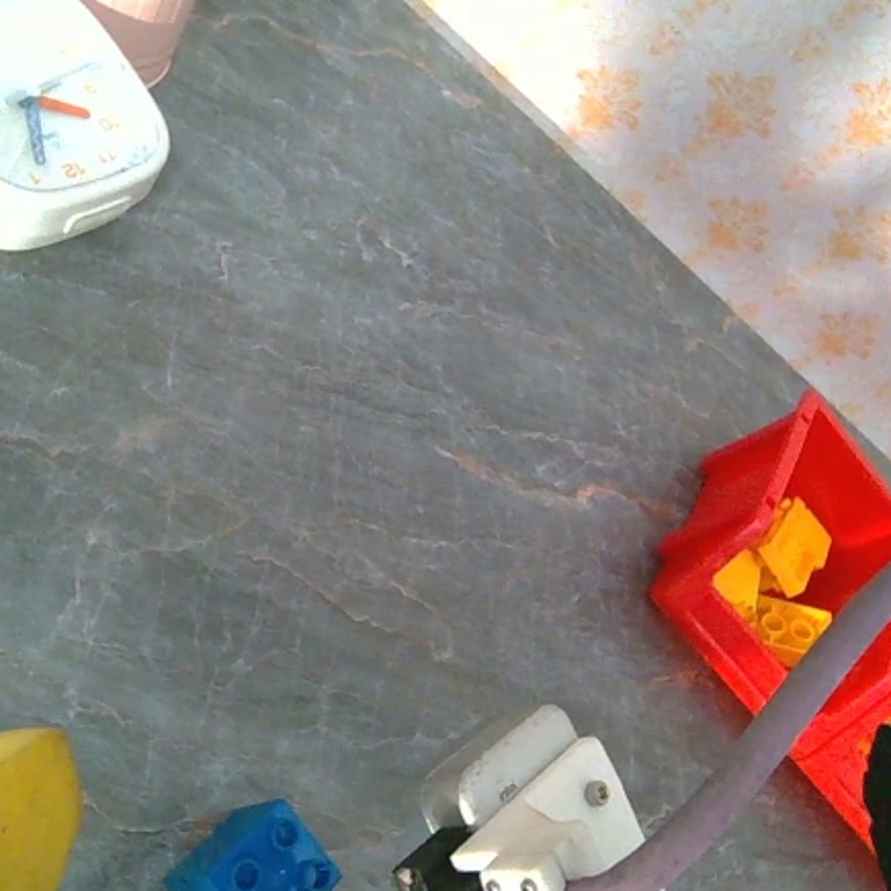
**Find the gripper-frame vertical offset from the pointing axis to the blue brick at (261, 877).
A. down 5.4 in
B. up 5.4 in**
A

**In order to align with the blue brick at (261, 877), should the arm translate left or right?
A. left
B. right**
A

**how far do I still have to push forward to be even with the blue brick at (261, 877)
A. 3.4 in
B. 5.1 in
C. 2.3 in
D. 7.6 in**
A

